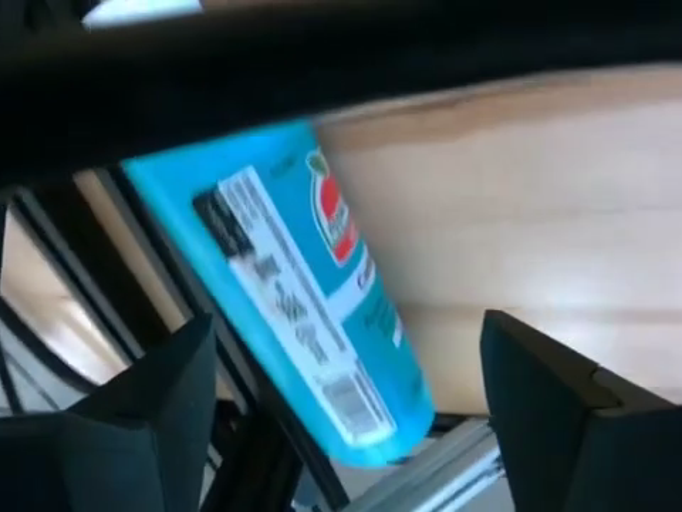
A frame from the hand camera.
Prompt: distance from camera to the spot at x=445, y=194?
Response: approximately 14.2 cm

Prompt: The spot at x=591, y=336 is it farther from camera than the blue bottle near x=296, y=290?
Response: yep

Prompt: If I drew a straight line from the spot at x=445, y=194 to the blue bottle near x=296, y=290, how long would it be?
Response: approximately 5.6 cm

